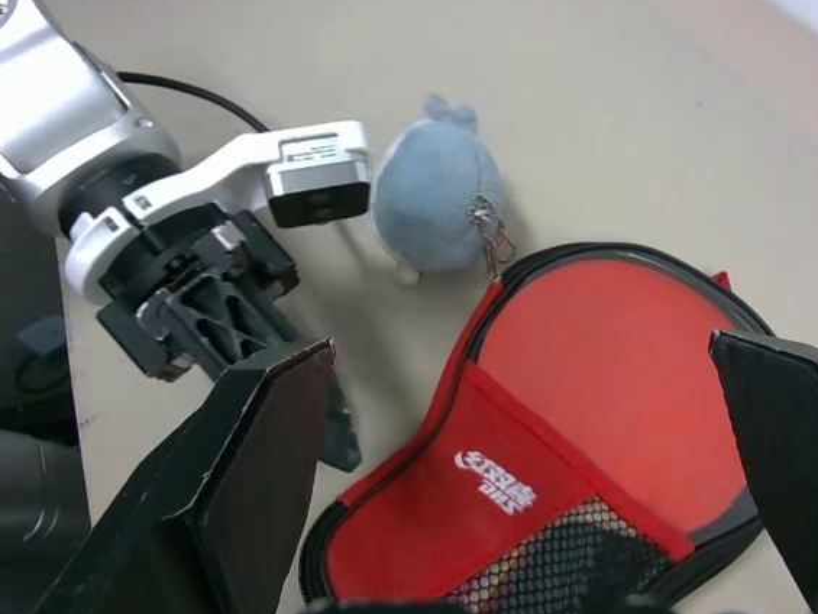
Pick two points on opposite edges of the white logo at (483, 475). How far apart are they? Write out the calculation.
True span: about 3.6 cm
Edge pixels: (455, 456), (527, 506)
Apparent span = sqrt((527 - 455)^2 + (506 - 456)^2) = 88 px
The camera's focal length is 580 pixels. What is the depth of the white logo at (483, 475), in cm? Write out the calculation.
Depth = focal length * true span / apparent span = 580 * 3.6 / 88 = 23.7 cm
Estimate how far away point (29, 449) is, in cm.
43.3
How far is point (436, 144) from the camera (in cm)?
29.6
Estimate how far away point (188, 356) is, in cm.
18.9
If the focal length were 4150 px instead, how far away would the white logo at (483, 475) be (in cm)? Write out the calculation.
Depth = focal length * true span / apparent span = 4150 * 3.6 / 88 = 169.8 cm
